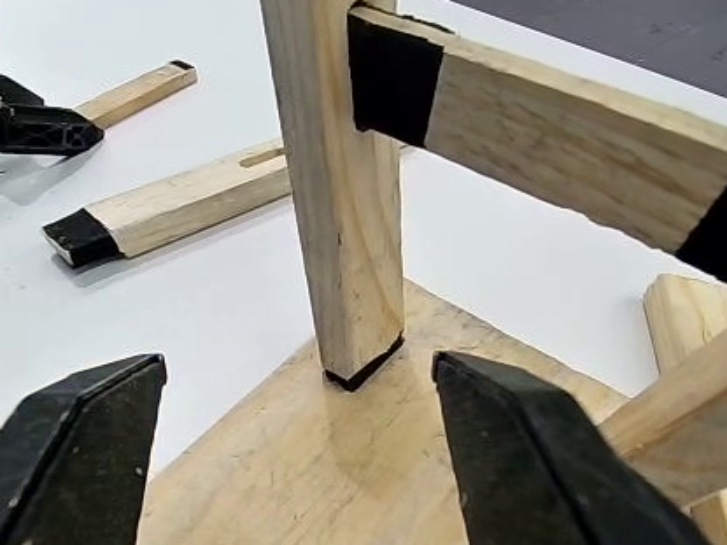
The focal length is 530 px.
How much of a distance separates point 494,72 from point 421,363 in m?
0.12

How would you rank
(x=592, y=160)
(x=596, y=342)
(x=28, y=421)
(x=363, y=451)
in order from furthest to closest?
(x=596, y=342) > (x=363, y=451) > (x=592, y=160) > (x=28, y=421)

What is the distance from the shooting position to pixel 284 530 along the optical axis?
16.4 centimetres

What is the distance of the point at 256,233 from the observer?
310 millimetres

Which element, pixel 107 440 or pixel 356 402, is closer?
pixel 107 440

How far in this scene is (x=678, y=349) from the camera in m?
0.24

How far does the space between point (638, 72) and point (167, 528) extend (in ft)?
1.56

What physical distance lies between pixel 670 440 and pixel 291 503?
110mm

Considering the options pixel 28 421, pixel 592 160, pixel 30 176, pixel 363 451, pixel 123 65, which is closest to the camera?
pixel 28 421

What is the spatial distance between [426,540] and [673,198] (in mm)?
120

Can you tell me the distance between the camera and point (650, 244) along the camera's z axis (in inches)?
4.65

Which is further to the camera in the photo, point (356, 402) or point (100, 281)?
point (100, 281)

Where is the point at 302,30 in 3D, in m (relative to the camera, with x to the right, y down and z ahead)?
(-0.014, -0.054, 0.127)

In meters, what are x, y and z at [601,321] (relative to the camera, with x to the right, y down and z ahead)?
(0.116, 0.025, 0.276)

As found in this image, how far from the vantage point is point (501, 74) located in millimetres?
117

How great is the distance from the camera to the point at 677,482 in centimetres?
13.8

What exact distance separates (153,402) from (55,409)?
2.8cm

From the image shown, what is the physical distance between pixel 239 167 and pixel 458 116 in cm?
21.9

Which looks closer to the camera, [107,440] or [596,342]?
[107,440]

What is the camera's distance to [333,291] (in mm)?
169

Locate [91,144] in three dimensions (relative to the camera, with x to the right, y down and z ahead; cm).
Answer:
(-19.0, -9.0, 36.8)

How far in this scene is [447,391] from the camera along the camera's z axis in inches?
3.90

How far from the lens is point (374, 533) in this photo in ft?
0.54
